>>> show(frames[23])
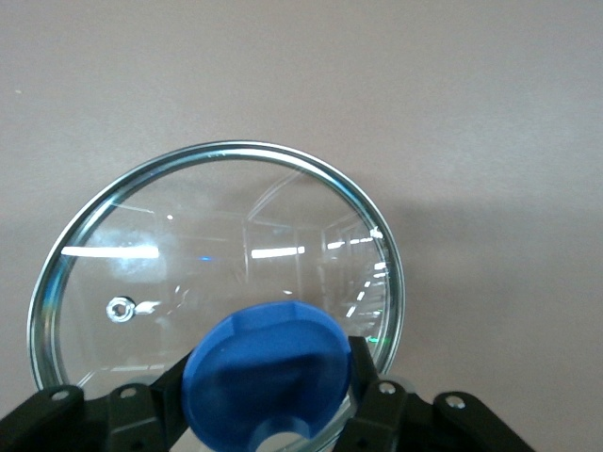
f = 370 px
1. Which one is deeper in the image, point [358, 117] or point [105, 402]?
Farther: point [358, 117]
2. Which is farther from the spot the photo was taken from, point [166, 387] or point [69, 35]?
That's point [69, 35].
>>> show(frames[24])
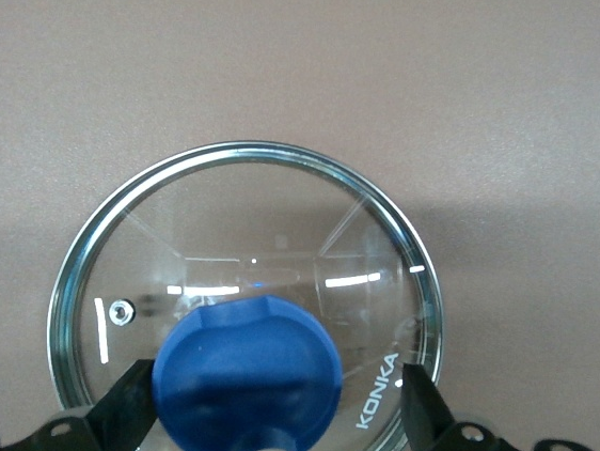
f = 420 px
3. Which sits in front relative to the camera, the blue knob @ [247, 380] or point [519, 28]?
It looks like the blue knob @ [247, 380] is nearer.
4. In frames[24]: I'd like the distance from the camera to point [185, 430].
Depth: 13.0 cm.
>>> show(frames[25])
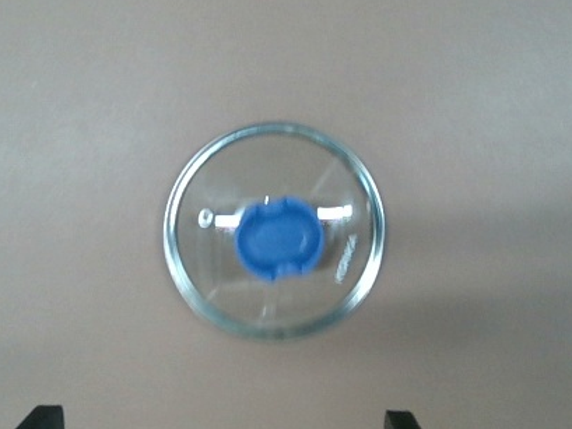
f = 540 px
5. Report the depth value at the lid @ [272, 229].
It's about 37.6 cm away.
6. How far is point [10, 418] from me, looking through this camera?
That's 42.4 cm.
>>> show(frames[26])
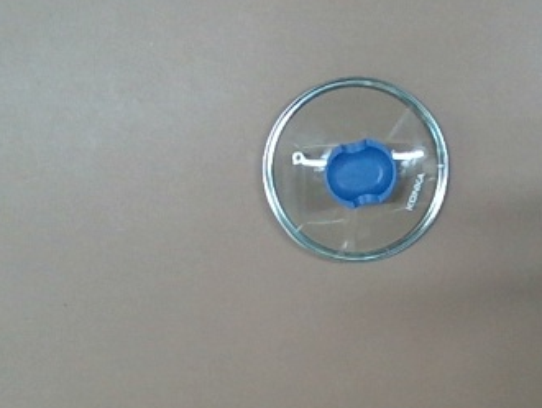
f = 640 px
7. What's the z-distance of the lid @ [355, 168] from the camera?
54.2 cm, roughly.
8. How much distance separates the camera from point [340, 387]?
Depth: 61.7 cm.
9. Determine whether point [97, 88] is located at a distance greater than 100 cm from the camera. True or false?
False.
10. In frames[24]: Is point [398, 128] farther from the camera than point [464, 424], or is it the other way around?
It's point [398, 128].
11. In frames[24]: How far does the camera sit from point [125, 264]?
Looks like 18.2 cm.
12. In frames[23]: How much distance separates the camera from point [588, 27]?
It's 26.5 cm away.
